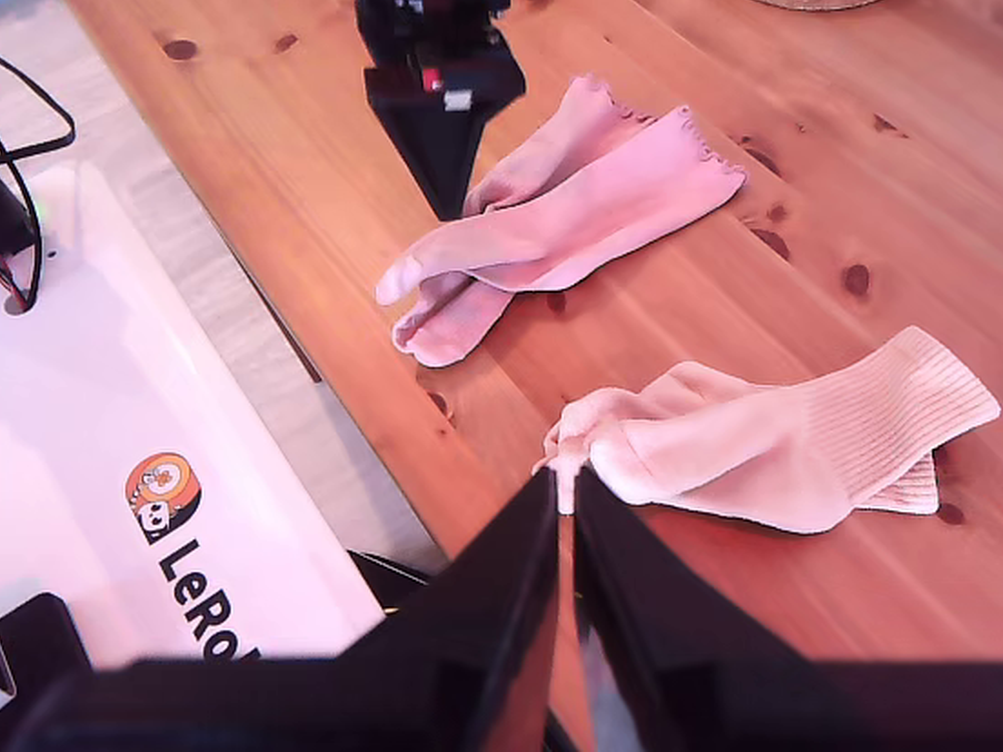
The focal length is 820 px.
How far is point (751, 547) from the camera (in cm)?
42.0
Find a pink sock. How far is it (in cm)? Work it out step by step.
Pixel: (602, 180)
Endpoints: (379, 302), (689, 118)
Size in the image = √((689 − 379)² + (302 − 118)²) = 360 px
Physical size ≈ 23.4 cm
Distance from the camera = focal length × physical size / size in the image = 820 × 23.4 / 360 = 53.3 cm
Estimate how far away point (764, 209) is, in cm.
53.8
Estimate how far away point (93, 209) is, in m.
0.55
